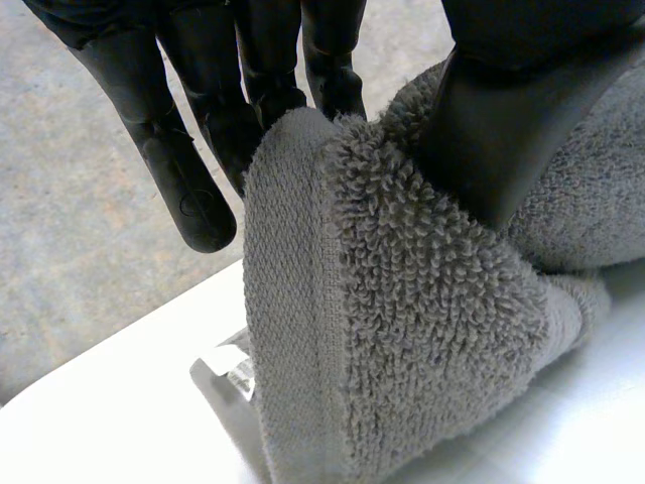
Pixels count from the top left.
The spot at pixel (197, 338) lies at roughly 43cm from the camera.
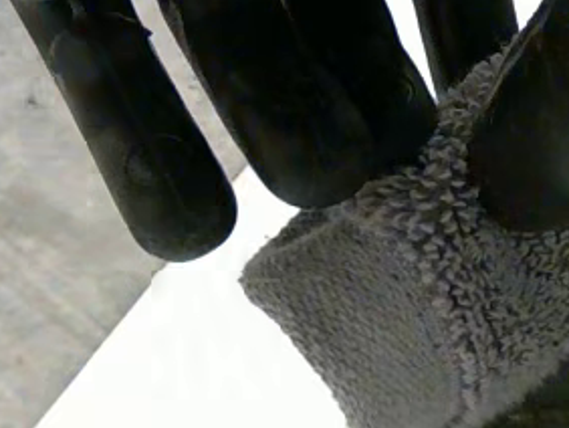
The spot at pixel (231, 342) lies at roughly 44cm from the camera.
